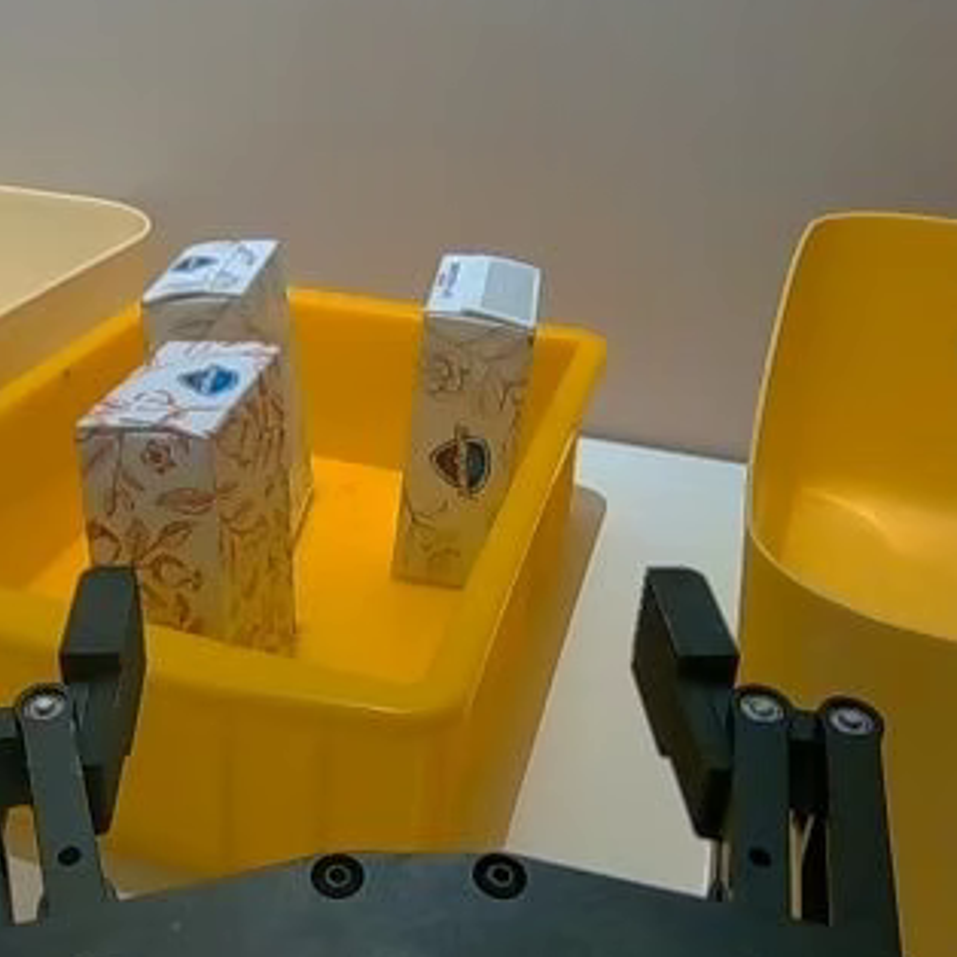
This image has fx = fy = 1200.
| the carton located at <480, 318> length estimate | 111 millimeters |
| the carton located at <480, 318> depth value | 370 millimeters |
